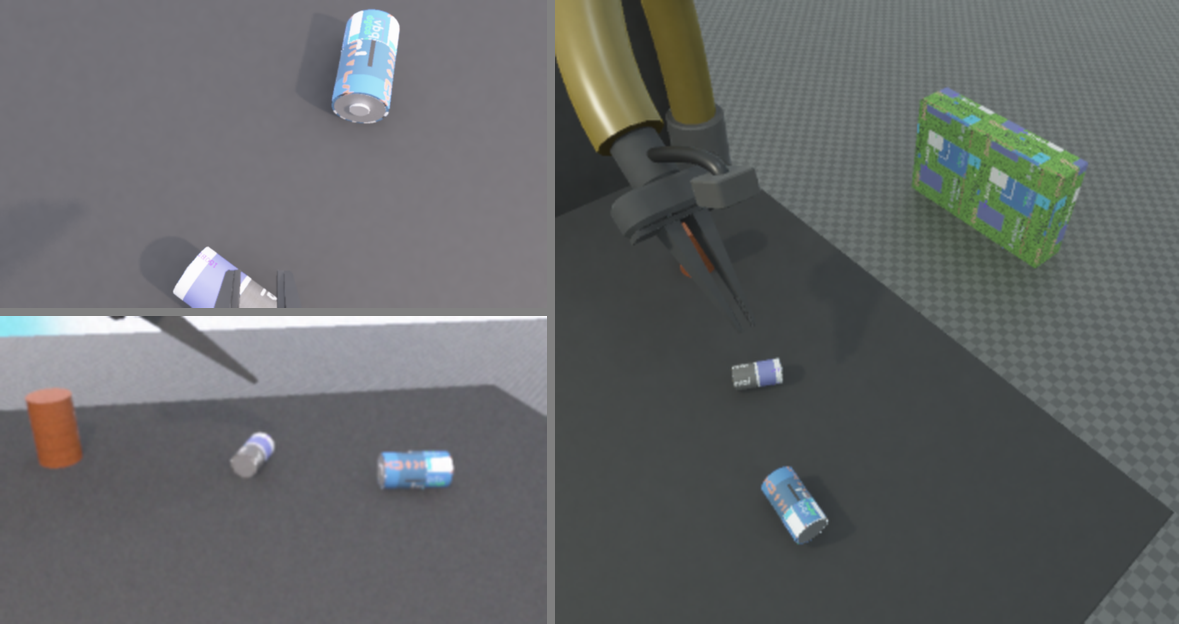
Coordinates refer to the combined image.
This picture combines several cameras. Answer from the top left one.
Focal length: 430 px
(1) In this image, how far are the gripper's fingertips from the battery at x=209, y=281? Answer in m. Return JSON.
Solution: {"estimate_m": 0.067}
